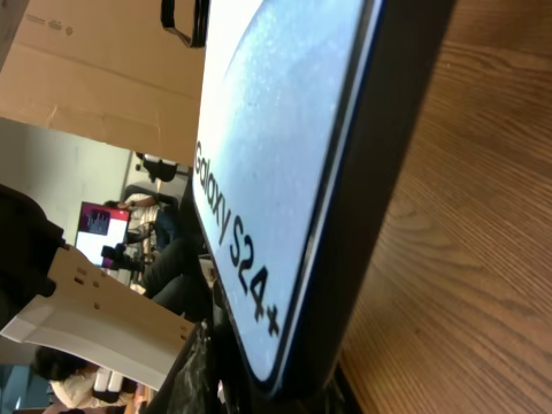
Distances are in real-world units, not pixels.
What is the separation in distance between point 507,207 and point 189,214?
333.2 cm

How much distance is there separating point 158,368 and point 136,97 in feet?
2.005

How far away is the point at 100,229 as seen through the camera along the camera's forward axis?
107.33 inches

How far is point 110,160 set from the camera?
3676 mm

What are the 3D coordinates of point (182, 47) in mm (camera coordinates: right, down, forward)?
(-191, -323, 738)

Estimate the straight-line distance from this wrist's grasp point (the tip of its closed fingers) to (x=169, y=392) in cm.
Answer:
3.7

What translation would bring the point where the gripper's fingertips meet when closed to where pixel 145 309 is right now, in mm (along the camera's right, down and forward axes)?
(-97, 50, 201)

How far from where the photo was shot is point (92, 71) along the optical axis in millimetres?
702

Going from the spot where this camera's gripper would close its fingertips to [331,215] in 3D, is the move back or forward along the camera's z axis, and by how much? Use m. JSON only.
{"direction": "back", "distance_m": 0.042}

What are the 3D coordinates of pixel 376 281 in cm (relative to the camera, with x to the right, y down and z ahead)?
(11.2, 8.3, 43.3)

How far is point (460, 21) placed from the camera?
402 millimetres

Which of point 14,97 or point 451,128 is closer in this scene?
point 451,128

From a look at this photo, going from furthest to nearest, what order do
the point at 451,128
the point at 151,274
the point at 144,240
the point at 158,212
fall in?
the point at 158,212, the point at 144,240, the point at 151,274, the point at 451,128

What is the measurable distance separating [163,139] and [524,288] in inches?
27.54

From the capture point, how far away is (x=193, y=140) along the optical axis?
824mm

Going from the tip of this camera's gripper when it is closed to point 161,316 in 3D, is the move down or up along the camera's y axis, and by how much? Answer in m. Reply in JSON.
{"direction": "down", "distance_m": 0.059}

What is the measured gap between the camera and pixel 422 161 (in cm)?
40.9

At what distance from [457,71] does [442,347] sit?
0.266 metres

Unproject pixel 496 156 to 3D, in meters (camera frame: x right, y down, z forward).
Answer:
(0.185, -0.042, 0.334)

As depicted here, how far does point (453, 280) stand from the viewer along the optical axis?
344mm

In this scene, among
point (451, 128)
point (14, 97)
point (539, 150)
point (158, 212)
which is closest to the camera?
point (539, 150)

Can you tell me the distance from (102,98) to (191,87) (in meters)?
0.183

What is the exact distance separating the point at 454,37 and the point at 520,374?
12.55 inches

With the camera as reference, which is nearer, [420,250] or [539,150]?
[539,150]

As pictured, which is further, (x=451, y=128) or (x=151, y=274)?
(x=151, y=274)

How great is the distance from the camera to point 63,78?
0.690 m

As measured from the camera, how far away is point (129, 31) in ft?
2.276
